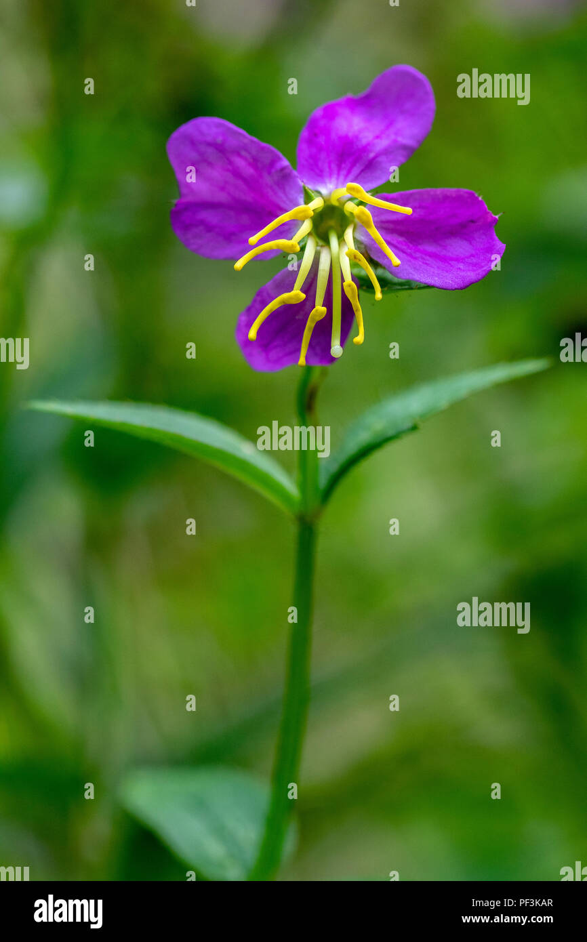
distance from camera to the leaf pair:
0.167 metres.
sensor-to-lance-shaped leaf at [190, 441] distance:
0.159 metres.
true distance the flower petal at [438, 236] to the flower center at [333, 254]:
0.012 metres.
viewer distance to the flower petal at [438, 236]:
0.158 metres.
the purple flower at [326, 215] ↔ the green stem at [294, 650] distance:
0.051 metres.
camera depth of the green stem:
0.164 metres.
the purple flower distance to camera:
0.163 metres.
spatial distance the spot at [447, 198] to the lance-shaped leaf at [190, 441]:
0.040 metres.
